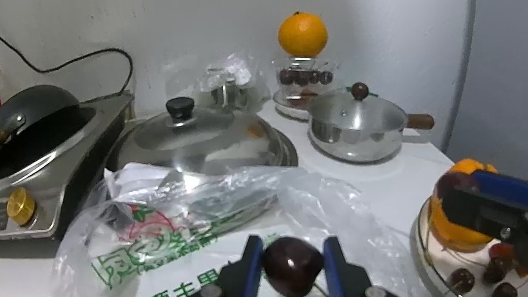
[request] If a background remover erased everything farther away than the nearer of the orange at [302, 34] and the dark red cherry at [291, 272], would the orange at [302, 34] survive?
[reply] no
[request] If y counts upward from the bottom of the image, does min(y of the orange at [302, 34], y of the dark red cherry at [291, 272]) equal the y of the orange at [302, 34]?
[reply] no
